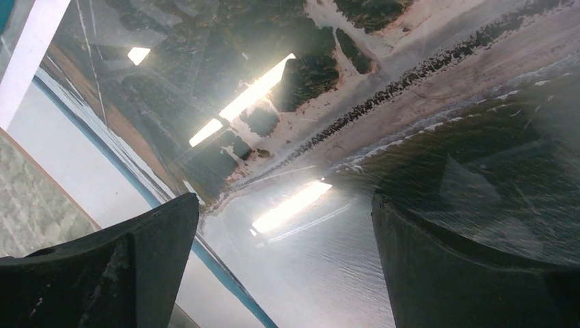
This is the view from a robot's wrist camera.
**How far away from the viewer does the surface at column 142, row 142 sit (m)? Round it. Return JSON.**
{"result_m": 0.18}

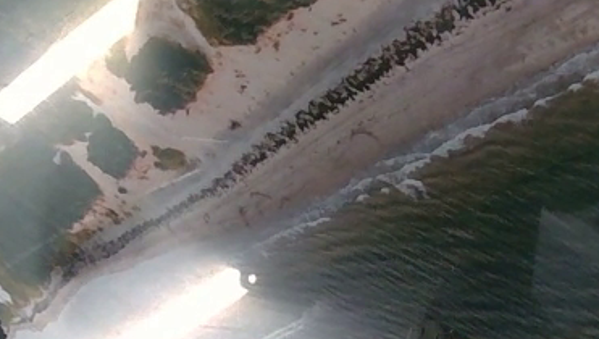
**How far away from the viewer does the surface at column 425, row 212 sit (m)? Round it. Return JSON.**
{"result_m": 0.15}

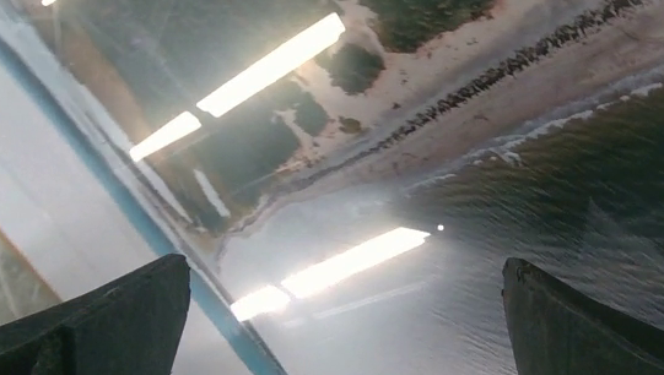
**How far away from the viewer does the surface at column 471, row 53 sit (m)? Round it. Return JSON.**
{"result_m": 0.15}

